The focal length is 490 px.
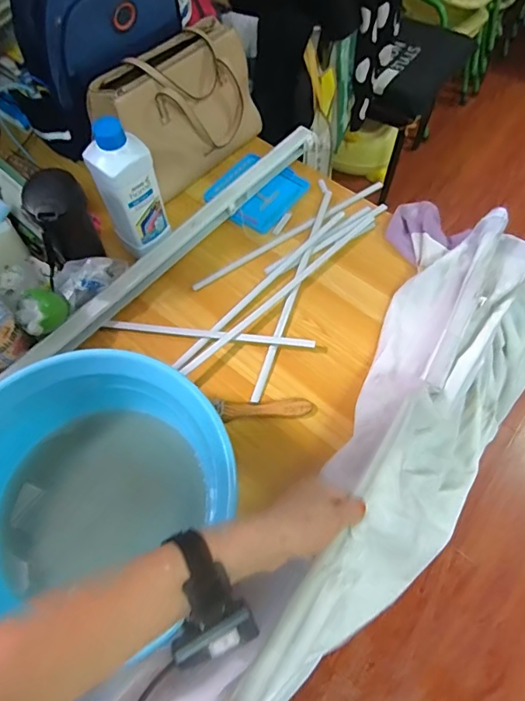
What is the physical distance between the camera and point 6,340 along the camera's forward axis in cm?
68.9

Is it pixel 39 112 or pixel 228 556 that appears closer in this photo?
pixel 228 556

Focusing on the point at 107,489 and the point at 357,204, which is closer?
the point at 107,489

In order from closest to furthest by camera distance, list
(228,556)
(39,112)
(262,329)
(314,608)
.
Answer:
(228,556)
(314,608)
(262,329)
(39,112)

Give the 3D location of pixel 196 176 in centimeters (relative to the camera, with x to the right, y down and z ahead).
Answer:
(-12.3, -32.4, 90.7)

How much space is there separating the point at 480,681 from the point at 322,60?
1.502 m

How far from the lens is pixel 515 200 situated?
70.51 inches

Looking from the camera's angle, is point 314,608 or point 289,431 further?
point 289,431

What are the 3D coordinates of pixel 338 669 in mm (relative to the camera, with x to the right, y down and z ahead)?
(180, 757, 1153)

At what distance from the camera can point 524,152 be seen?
1.868 meters

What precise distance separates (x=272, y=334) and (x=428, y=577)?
0.870m

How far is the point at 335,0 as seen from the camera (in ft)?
3.501

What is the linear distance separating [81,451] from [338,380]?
38.5 cm

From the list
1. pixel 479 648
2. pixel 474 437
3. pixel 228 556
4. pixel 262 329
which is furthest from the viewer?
pixel 479 648

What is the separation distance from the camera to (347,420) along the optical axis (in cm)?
69.8

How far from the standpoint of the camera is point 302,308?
0.788 meters

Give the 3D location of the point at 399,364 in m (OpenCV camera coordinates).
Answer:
(0.200, 0.021, 0.710)

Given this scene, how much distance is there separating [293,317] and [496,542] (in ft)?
3.081

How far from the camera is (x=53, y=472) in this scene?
0.663m

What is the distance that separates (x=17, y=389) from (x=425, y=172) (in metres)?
1.718

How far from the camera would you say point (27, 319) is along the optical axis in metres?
0.693

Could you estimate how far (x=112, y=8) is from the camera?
73.6 centimetres

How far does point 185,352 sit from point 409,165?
1480 mm
